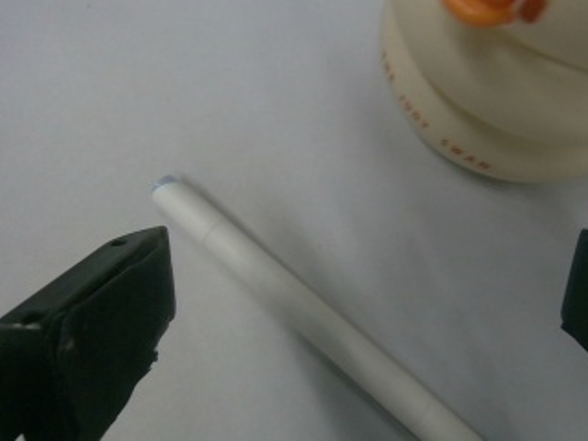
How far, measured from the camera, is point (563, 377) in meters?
0.13

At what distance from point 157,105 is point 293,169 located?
0.207 ft

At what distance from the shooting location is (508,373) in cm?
12.9

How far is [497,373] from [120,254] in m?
0.12

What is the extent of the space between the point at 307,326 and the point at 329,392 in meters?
0.03

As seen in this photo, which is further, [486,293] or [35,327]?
[486,293]

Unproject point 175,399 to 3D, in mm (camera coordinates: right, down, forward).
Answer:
(-42, 63, 144)

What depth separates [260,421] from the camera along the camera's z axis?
0.14 meters

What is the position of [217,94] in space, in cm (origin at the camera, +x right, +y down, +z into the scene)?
(-3.0, -5.1, 16.4)

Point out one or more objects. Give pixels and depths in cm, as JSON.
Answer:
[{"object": "slim white plastic pen", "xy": [305, 311], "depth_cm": 13.3}]

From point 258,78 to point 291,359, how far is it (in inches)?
4.32

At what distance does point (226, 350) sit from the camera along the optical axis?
0.474 ft

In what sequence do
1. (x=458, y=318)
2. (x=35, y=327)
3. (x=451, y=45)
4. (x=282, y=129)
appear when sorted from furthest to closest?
(x=282, y=129) → (x=458, y=318) → (x=451, y=45) → (x=35, y=327)

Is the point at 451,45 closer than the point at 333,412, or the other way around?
the point at 451,45

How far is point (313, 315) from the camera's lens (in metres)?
0.13

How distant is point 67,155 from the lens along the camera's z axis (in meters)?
0.17

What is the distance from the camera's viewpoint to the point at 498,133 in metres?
0.11

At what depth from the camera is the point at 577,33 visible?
65 millimetres
